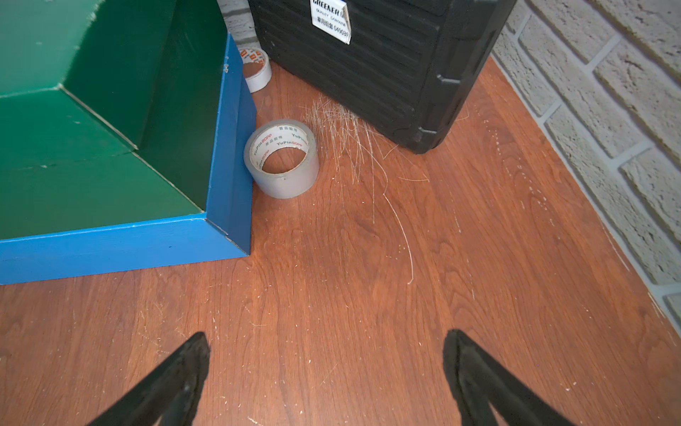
<question>where's the black tool case at (367,66) from the tool tip, lateral vertical and depth
Measure in inches. Roughly is fine.</question>
<answer>right: 2, then up: 4, then forward: 11</answer>
<question>Going by the picture from the wrist, should the gripper shift up or shift down to point at the dark green shoebox at (55,129)?</question>
<answer>up</answer>
<question>Where's the grey tape roll at (281,158) relative to the claw, left or right?</question>
<answer>left</answer>
<question>How much approach distance remains between the fingertips and the bright blue shoebox at (110,246)? Measure in inches. Roughly is fine. Number only.</question>
<answer>5</answer>
